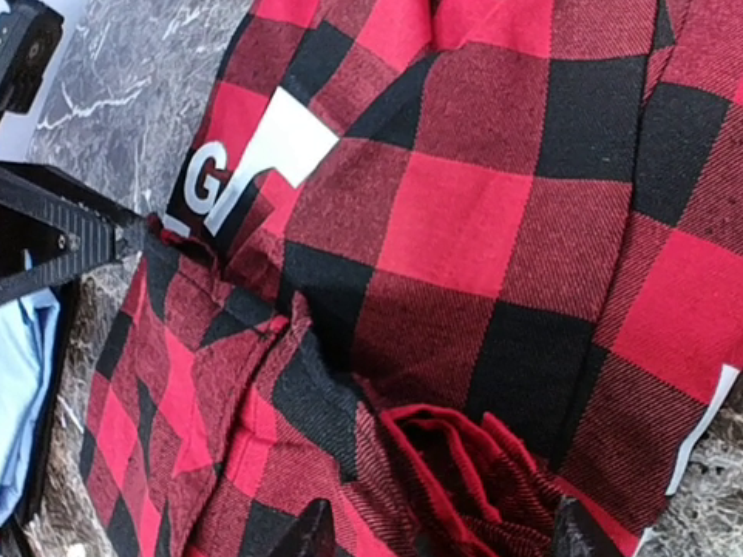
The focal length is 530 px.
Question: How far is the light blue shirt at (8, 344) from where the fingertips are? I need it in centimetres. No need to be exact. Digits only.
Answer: 38

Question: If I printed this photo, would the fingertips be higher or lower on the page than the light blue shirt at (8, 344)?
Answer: lower

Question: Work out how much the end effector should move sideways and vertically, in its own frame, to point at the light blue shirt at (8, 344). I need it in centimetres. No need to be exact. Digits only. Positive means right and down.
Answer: [-32, 10]

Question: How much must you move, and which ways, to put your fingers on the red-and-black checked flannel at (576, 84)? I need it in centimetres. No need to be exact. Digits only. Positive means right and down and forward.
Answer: [4, -7, 9]

